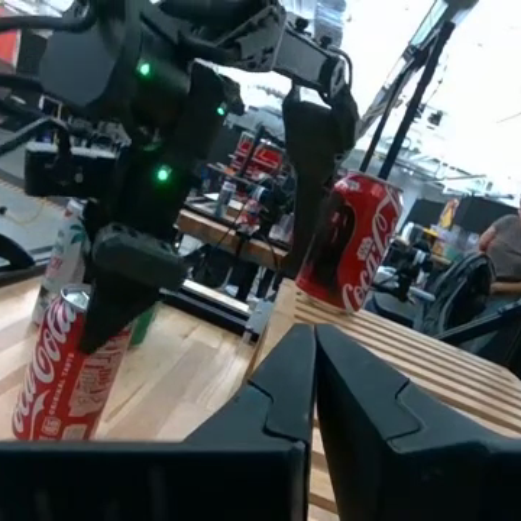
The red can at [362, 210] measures 3 inches across.
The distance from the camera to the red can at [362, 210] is 18 inches.
